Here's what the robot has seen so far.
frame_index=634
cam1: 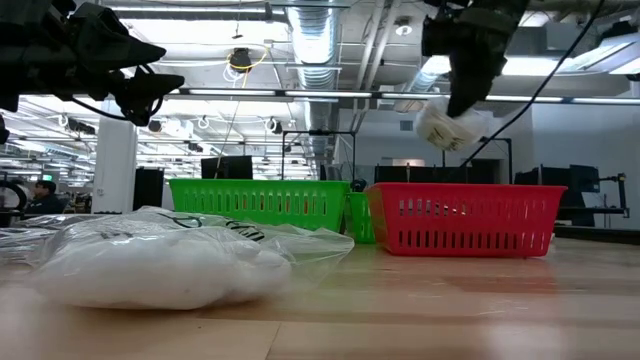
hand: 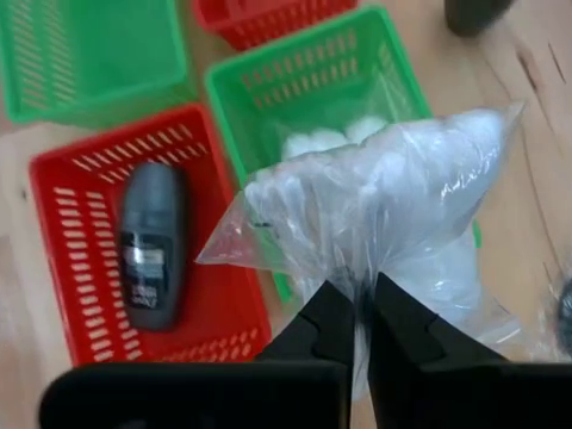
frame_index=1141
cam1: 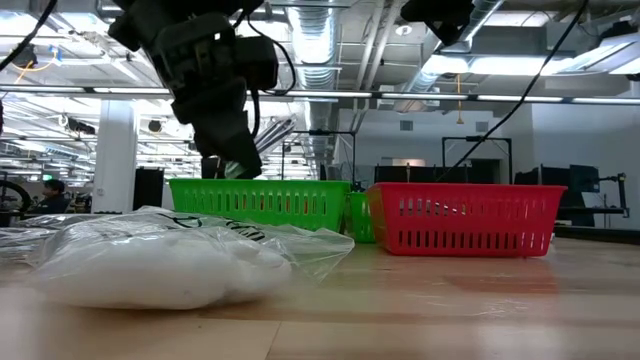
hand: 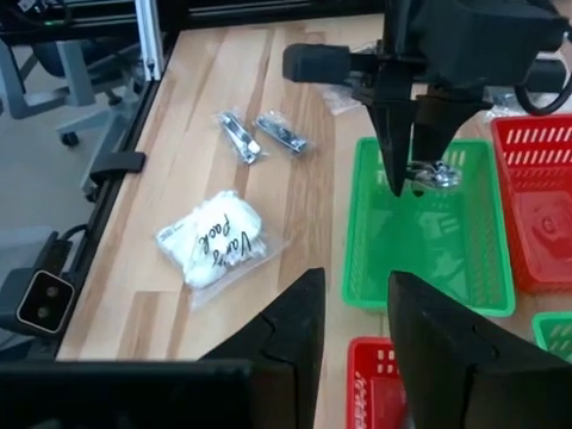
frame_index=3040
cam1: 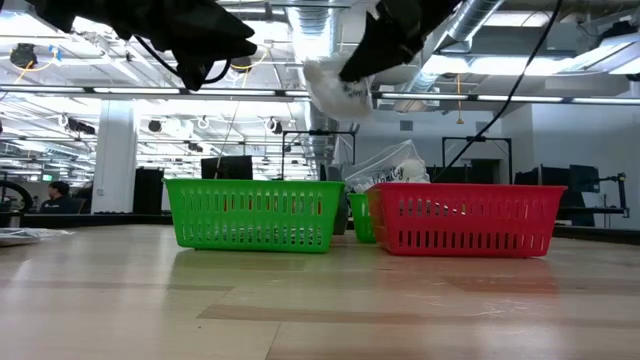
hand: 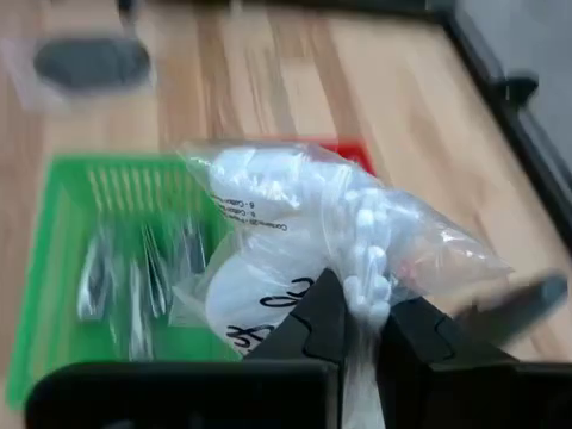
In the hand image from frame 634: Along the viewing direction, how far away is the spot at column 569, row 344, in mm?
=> 233
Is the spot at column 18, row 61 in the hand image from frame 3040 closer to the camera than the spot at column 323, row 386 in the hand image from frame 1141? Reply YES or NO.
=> NO
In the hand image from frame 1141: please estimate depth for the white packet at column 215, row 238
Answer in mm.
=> 347
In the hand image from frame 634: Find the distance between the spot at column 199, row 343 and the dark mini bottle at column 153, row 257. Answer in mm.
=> 70
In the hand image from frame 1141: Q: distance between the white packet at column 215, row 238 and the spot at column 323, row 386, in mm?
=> 153
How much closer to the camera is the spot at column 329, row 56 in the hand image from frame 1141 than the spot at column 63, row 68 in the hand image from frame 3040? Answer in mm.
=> 157
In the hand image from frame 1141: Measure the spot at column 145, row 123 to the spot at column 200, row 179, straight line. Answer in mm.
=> 125
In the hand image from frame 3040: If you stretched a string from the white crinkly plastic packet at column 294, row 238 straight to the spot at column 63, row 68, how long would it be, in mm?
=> 365
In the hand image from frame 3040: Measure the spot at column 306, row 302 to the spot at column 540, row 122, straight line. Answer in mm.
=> 2482
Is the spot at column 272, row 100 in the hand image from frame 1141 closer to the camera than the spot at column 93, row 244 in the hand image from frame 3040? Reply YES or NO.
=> NO
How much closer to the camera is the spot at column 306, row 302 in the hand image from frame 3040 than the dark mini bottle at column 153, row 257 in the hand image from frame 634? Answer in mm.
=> 163
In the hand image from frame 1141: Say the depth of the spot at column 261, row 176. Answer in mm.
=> 408
